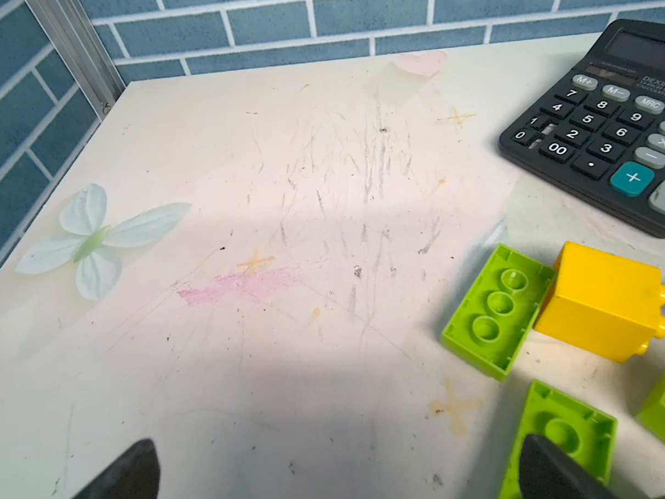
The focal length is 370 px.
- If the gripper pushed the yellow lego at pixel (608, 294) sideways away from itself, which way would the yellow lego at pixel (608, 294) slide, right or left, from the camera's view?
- Right
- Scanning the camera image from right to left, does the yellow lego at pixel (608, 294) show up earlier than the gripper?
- Yes
